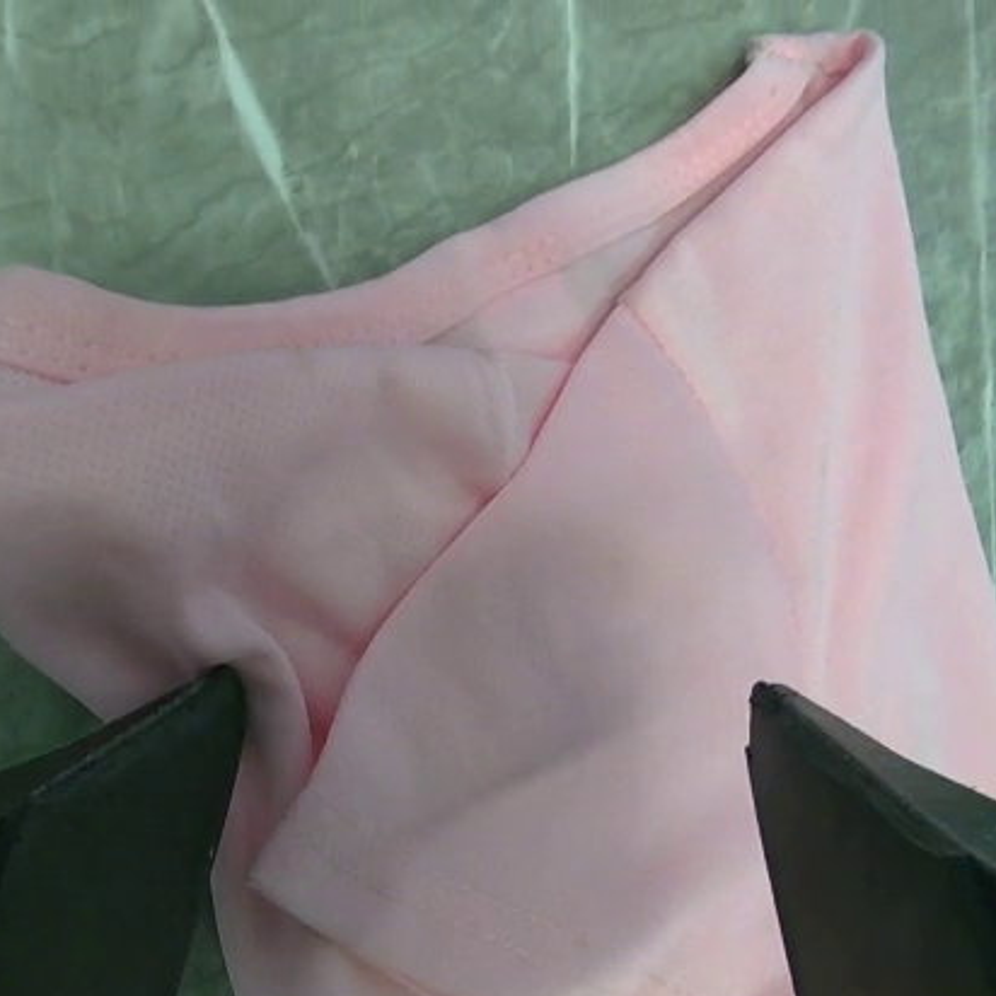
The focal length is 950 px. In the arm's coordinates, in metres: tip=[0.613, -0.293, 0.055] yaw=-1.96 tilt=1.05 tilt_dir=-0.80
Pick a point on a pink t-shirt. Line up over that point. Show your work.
Pink t-shirt: pixel (501, 506)
Spot straight below the gripper: (430, 691)
Gap right in the picture ≈ 0.013 m
Gap up in the picture ≈ 0.034 m
Picture right, in the arm's axes = (cos(yaw), sin(yaw)) = (cos(-1.96), sin(-1.96)) = (-0.379, -0.925)
Picture up, in the arm's axes = (-sin(yaw), cos(yaw)) = (0.925, -0.379)
Move = gap right × picture right + gap up × picture up = 0.013 × (-0.379, -0.925) + 0.034 × (0.925, -0.379) = (0.027, -0.025) m
New position = tip + move = (0.613, -0.293) + (0.027, -0.025) = (0.640, -0.318) m
Distance to move = √(0.027² + (-0.025)²) = 0.037 m
Lined up already (within 0.02 m)? 0.037 ≥ 0.02, so no
